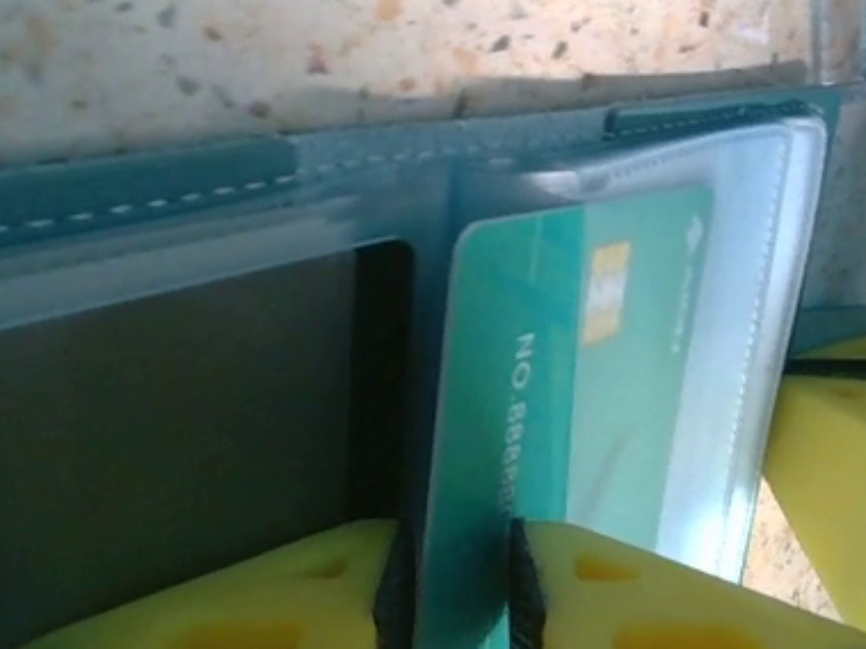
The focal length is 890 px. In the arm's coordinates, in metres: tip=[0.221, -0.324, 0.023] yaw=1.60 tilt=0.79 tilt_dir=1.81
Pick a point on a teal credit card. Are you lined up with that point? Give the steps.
Teal credit card: pixel (572, 302)
Where the gripper would land if lowered vertically: (459, 565)
Error right in the picture ~ 0.016 m
Error up in the picture ~ 0.026 m
Picture right, in the arm's axes = (cos(yaw), sin(yaw)) = (cos(1.60), sin(1.60)) = (-0.029, 1.000)
Picture up, in the arm's axes = (-sin(yaw), cos(yaw)) = (-1.000, -0.029)
Move = error right * picture right + error up * picture up = 0.016 * (-0.029, 1.000) + 0.026 * (-1.000, -0.029) = (-0.026, 0.015) m
Goal = tip + move = (0.221, -0.324) + (-0.026, 0.015) = (0.195, -0.309) m
Length of the move = sqrt((-0.026)**2 + 0.015**2) = 0.030 m
Lined up (within 0.02 m)? 0.030 >= 0.02, so no
